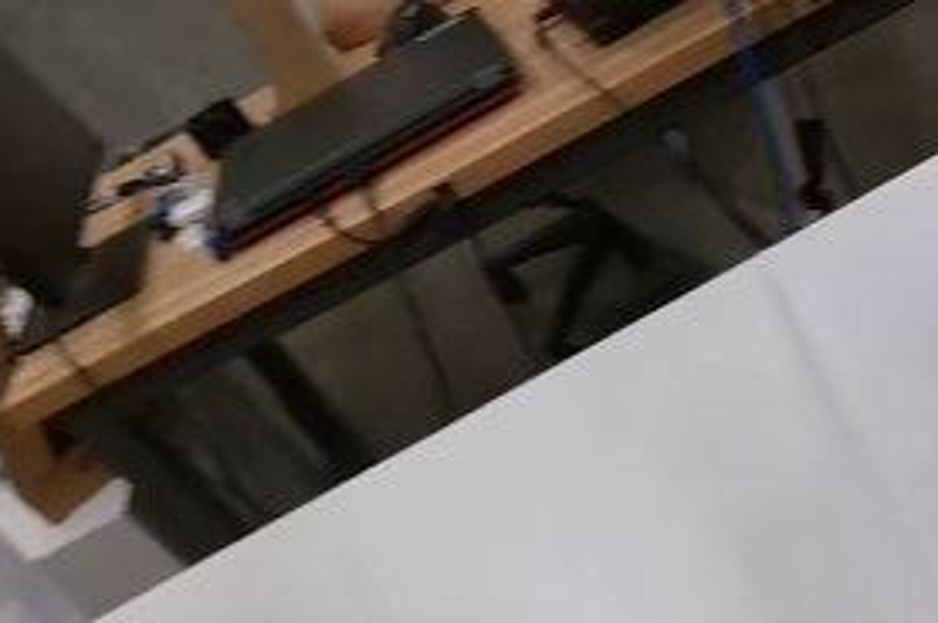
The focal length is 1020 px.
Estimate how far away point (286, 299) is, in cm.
100.3
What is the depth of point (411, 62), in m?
1.080
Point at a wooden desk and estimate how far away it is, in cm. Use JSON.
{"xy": [452, 160], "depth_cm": 95.6}
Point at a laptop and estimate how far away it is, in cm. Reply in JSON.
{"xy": [357, 116], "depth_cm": 104.2}
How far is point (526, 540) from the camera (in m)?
0.473
